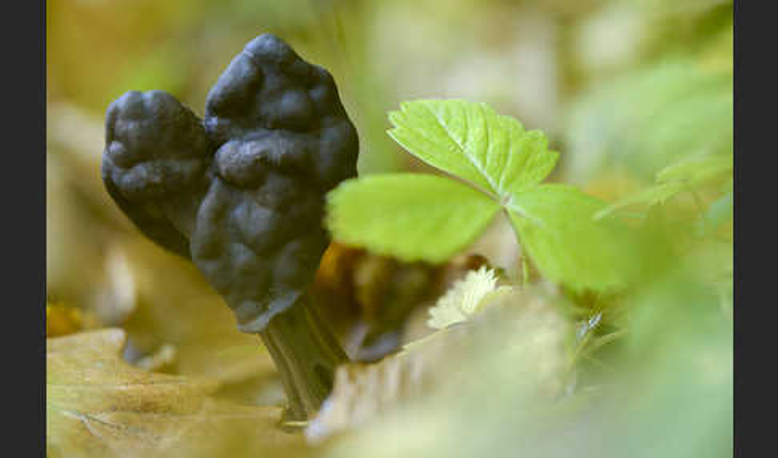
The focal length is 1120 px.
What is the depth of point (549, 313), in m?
0.174
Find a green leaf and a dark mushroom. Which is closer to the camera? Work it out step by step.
Green leaf: at (409, 215), depth ≈ 16.3 cm
Dark mushroom: at (244, 194), depth ≈ 19.4 cm
Depths: 16.3 < 19.4
Closer to the camera: green leaf
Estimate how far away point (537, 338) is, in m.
0.172
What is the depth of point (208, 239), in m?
0.194
